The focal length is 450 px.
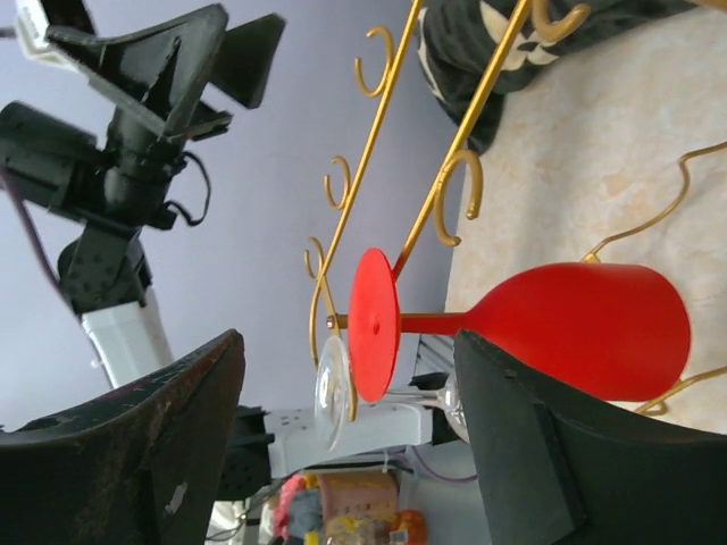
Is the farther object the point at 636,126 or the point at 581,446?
the point at 636,126

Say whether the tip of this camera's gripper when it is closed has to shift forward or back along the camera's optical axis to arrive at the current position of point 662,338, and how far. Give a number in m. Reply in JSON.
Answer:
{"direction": "forward", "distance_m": 0.078}

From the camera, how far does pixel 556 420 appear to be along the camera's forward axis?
0.077 m

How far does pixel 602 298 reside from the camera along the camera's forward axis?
23.0cm

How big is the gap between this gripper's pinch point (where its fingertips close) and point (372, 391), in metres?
0.072

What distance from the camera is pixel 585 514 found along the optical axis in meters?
0.067

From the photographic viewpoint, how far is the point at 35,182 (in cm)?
35.4

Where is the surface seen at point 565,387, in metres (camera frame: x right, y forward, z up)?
(0.043, 0.095, -0.024)

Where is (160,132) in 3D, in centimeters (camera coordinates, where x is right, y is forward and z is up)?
(-13.5, 29.5, 9.6)

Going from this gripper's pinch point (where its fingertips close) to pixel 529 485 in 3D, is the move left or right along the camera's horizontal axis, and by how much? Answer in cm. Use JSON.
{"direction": "right", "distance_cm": 3.7}

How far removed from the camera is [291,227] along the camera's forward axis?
0.768 m

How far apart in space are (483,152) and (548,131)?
14.4 centimetres

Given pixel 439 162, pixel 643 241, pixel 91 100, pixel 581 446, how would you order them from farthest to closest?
pixel 439 162 → pixel 91 100 → pixel 643 241 → pixel 581 446

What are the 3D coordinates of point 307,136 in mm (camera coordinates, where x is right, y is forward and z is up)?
(-94, 742, 233)

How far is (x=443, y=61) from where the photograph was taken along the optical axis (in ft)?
2.013

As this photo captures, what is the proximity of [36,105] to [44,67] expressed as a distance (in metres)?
0.054

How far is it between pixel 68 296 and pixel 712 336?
21.77 inches

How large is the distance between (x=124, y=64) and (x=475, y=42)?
41.4 cm

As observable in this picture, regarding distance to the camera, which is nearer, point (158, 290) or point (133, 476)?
point (133, 476)

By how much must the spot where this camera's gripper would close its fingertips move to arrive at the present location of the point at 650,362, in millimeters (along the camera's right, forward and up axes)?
(153, 81, -25)

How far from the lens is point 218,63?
1.180ft

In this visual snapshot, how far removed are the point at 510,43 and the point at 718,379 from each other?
1.250 feet

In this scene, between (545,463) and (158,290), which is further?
(158,290)

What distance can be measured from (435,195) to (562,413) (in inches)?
4.56

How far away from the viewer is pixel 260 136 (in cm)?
72.3

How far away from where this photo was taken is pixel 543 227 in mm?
586

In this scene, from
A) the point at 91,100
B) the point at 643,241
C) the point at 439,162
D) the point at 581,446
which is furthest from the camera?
the point at 439,162
